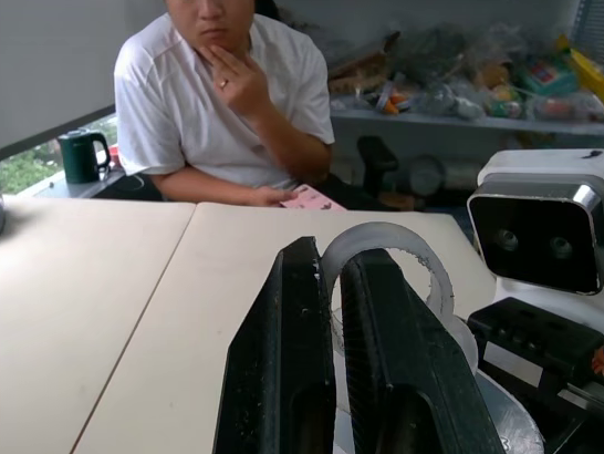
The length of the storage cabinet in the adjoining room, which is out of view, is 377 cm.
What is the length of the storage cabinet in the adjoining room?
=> The storage cabinet in the adjoining room is 377 cm long.
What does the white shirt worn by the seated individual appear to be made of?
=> Fabric
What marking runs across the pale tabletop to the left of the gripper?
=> A thin, dark seam line
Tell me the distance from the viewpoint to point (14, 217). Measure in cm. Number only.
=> 57.7
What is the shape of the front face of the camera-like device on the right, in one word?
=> Rectangular
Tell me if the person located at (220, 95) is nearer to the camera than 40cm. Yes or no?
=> no
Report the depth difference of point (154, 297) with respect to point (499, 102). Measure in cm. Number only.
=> -103.9
